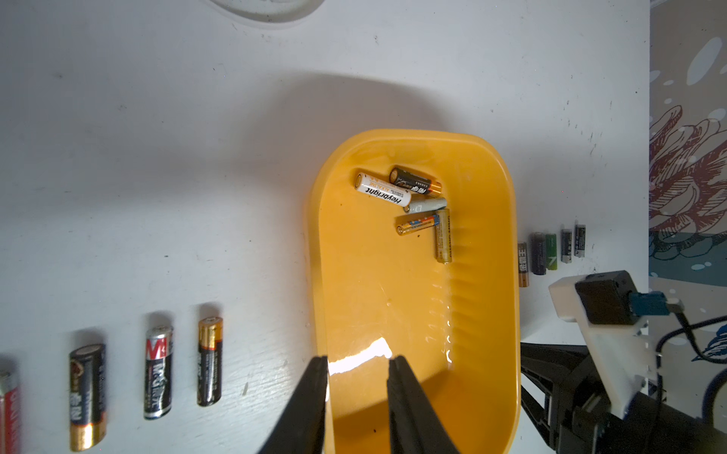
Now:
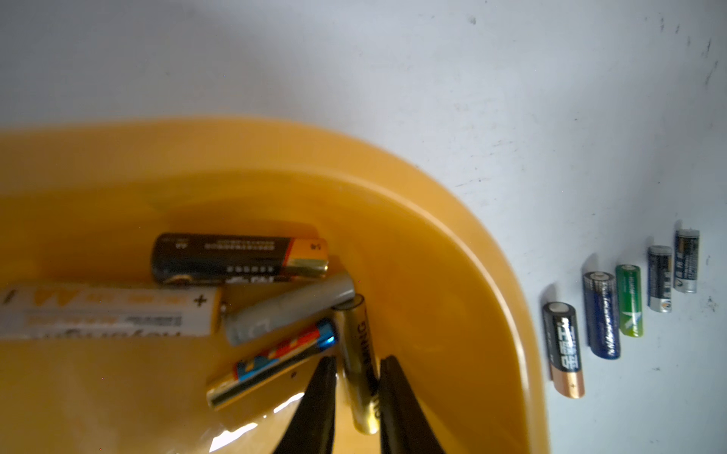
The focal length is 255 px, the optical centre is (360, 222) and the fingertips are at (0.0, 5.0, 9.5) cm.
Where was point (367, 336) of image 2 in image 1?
[449, 222]
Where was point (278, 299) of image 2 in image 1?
[423, 200]
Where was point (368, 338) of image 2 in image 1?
[450, 223]
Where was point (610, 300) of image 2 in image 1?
[542, 243]
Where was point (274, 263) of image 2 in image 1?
[427, 185]
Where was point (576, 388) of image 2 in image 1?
[524, 281]
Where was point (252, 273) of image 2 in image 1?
[421, 186]
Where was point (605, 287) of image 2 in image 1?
[539, 237]
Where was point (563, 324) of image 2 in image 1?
[521, 248]
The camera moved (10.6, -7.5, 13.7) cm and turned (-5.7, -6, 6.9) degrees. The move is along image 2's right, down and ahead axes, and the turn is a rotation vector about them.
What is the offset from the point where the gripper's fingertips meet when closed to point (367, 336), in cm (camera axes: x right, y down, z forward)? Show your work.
Same point in image 1: (449, 222)
Lens distortion: small
With the camera's turn undone = (449, 222) rotated by (5.7, 6, -6.9) degrees = (479, 183)
Parallax in y = 183 - 336 = -153 px
Pixels from centre = 183 - 222 = -39 px
Depth = (focal length * move down - pixels from centre * move ahead) / parallax = (255 * (-7.5) - (-39) * 13.7) / (-153) = (-1912.5 - (-534.3)) / (-153) = -1378.2 / (-153) = 9.0 cm
Right of the camera ≈ 0.3 cm
Down from the camera ≈ 3.8 cm
Offset = (right, down, depth) - fingertips = (0.3, 3.8, 9.0) - (0.0, 5.0, 9.5) = (0.3, -1.2, -0.5) cm
Between the fingers? maybe
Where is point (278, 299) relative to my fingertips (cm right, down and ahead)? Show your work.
Same point in image 1: (423, 200)
Lens distortion: small
With the camera's turn undone = (423, 200) rotated by (5.7, 6, -6.9) degrees = (449, 164)
Parallax in x = 449 - 278 = 171 px
Pixels from centre = 449 - 360 = 89 px
Depth = (focal length * move right - pixels from centre * move ahead) / parallax = (255 * 10.6 - 89 * 13.7) / 171 = (2703 - 1219.3) / 171 = 1483.7 / 171 = 8.7 cm
Right of the camera ≈ -2.8 cm
Down from the camera ≈ 2.4 cm
Offset = (right, down, depth) - fingertips = (-2.8, 2.4, 8.7) - (0.0, 5.0, 9.5) = (-2.8, -2.6, -0.8) cm
Between the fingers? no
